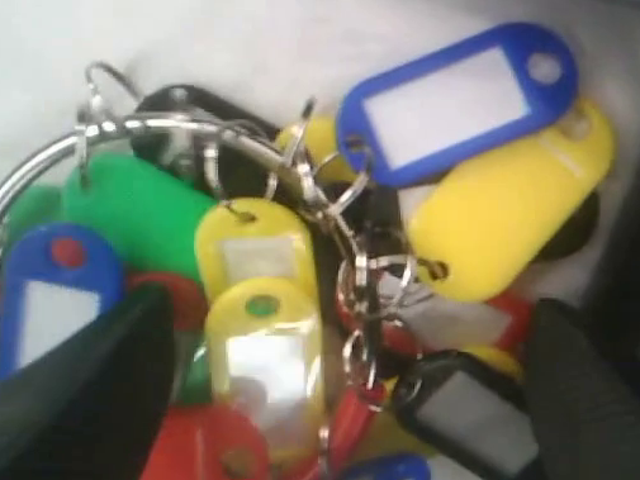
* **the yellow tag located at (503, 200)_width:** 2.0 centimetres
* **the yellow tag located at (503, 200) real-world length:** 4.3 centimetres
